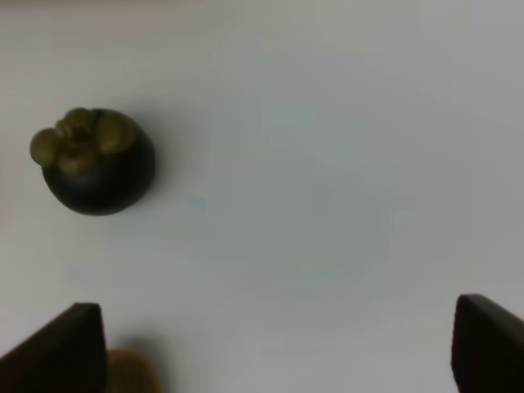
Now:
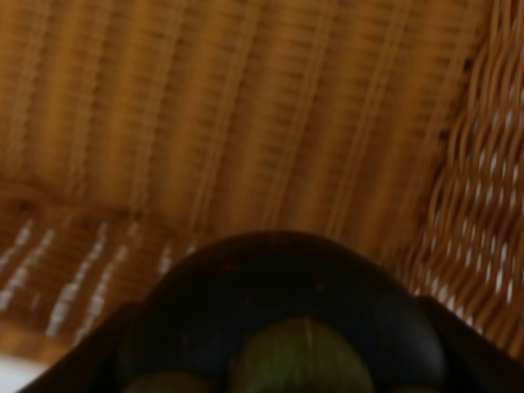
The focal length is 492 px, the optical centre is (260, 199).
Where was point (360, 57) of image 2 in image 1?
out of view
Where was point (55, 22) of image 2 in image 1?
out of view
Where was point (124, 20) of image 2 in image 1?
out of view
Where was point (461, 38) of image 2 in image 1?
out of view
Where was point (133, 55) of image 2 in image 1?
out of view
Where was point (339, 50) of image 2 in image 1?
out of view
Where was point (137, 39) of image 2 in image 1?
out of view
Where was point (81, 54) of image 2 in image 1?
out of view
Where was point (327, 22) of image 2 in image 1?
out of view
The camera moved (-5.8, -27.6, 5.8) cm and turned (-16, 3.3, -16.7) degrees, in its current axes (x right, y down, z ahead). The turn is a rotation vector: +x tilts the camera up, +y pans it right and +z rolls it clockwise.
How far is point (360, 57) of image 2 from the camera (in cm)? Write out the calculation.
In image 1: out of view, so can't triangulate
Depth ≈ 20.1 cm
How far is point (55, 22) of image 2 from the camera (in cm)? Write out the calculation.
In image 1: out of view, so can't triangulate
Depth ≈ 19.4 cm
